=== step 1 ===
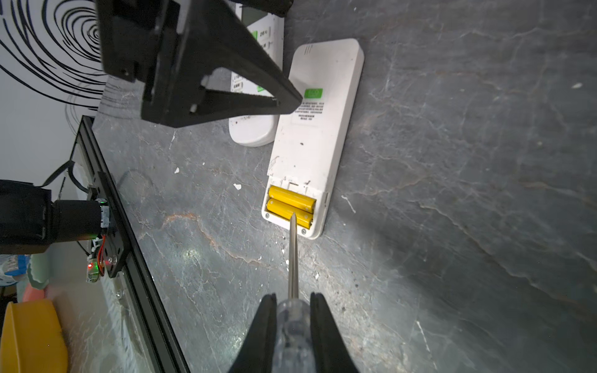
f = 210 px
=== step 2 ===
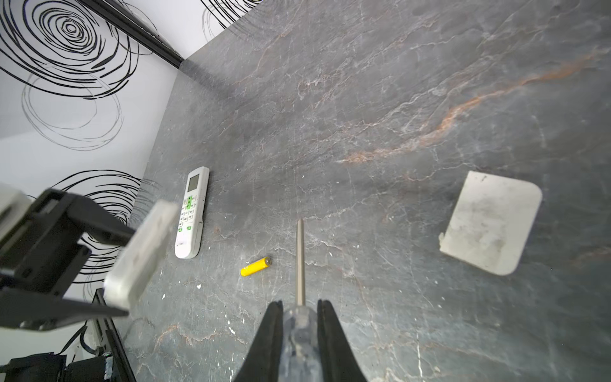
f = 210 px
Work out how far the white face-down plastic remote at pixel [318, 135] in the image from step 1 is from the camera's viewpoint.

About 15.3 centimetres from the camera.

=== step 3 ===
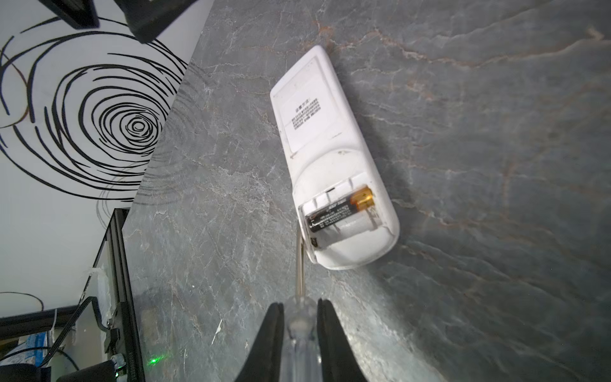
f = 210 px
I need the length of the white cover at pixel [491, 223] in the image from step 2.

It measures roughly 5.4 centimetres.

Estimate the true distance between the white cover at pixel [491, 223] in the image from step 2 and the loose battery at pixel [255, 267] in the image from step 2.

Close to 21.6 centimetres.

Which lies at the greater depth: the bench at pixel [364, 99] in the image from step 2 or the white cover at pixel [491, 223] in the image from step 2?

The more distant is the bench.

